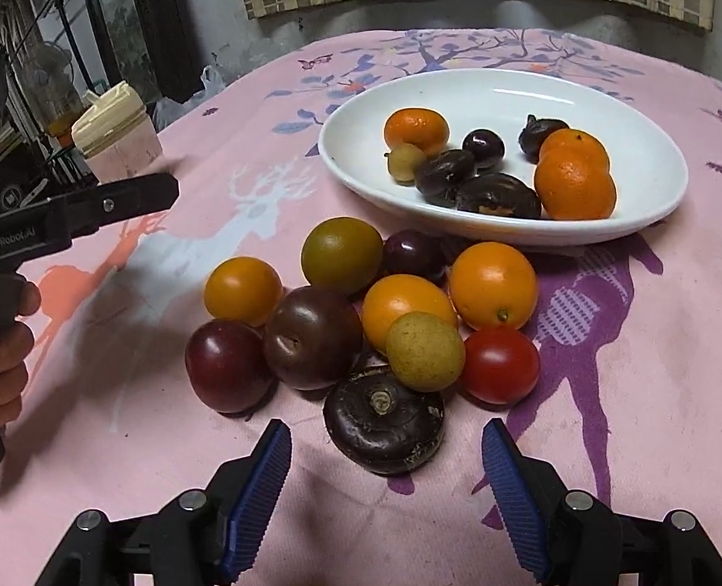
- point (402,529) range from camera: 0.109 m
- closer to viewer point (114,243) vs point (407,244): point (407,244)
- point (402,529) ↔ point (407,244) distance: 0.118 m
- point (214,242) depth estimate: 0.250 m
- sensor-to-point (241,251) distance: 0.235 m
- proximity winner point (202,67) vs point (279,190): point (279,190)
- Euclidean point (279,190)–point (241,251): 0.065 m
